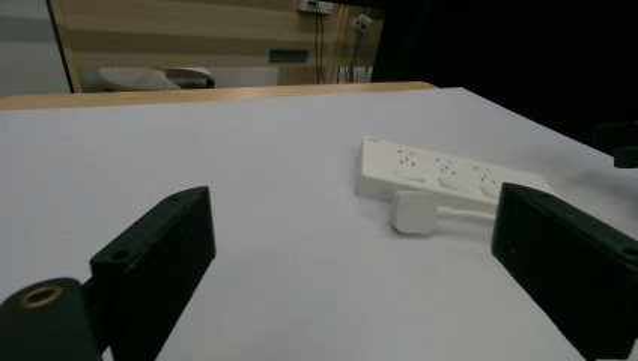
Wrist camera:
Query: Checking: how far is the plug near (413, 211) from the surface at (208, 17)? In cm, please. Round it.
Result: About 137 cm apart.
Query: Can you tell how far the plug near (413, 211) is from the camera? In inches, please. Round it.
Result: Maybe 11 in.
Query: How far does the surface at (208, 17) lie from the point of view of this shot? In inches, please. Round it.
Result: Looks like 52 in.
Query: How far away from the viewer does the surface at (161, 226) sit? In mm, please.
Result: Approximately 75 mm.
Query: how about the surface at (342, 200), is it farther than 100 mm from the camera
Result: Yes.
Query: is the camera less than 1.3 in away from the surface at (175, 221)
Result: No.
